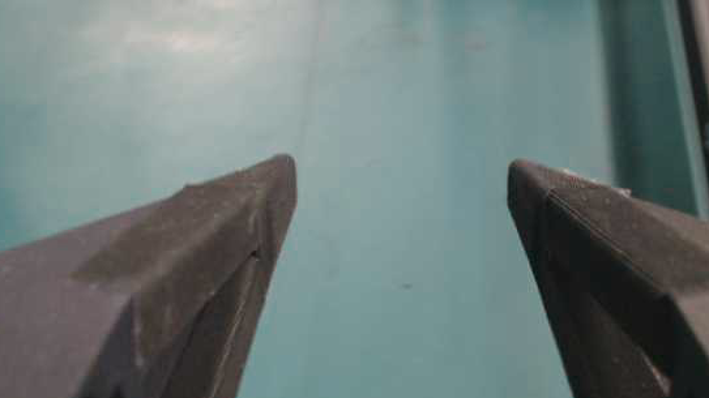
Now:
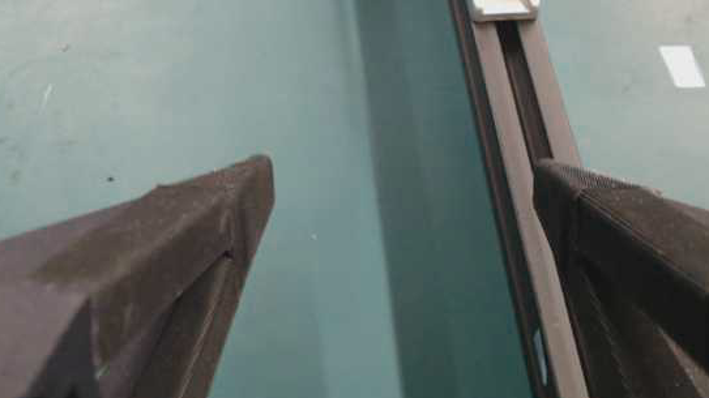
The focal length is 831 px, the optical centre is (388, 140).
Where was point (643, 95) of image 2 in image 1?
out of view
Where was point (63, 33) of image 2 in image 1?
[370, 147]
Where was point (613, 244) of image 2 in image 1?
on the gripper
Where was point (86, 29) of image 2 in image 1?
[389, 146]
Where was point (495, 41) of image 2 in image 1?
out of view
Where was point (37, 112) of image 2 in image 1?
[350, 214]
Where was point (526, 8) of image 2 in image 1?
out of view
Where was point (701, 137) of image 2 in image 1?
out of view
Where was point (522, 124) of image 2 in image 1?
out of view
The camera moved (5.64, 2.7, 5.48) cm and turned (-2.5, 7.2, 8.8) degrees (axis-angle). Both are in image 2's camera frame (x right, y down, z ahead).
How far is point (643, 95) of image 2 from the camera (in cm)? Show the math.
In image 1: out of view, so can't triangulate
Depth by eye ~ 26.9 cm
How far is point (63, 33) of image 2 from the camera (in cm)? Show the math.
In image 1: (370, 147)
Lens distortion: small
With the camera's turn undone = (370, 147) rotated by (2.5, -7.2, -8.8) degrees = (264, 121)
Shift in x = 264 - 63 = 201 px
Pixels from centre = 264 - 388 = -124 px
Depth = (focal length * move right - pixels from centre * move ahead) / shift = (831 * 5.64 - (-124) * 5.48) / 201 = (4686.84 - (-679.52)) / 201 = 5366.36 / 201 = 26.7 cm
